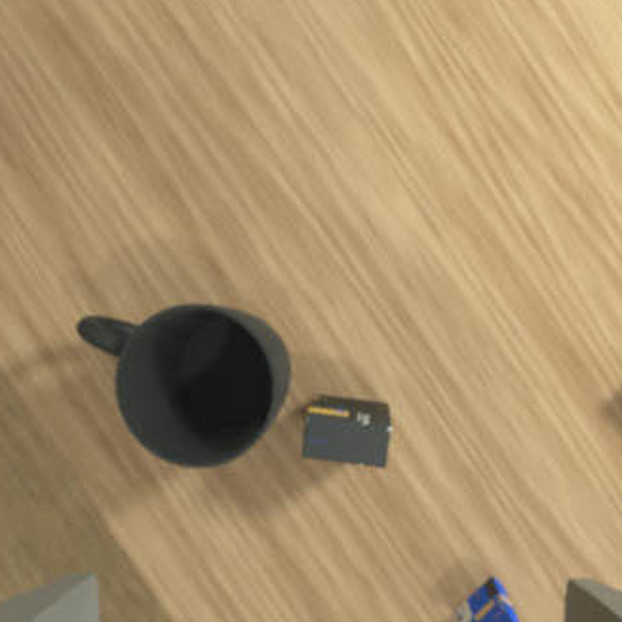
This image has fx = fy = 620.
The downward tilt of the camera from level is 84°.
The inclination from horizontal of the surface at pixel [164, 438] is 89°.
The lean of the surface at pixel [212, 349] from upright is 90°.
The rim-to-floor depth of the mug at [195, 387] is 7.5 centimetres.
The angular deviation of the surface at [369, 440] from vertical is 90°.
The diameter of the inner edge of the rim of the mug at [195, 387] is 6.9 centimetres.
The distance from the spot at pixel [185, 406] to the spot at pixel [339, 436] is 10.2 centimetres.
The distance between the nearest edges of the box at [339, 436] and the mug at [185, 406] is 1.3 centimetres.
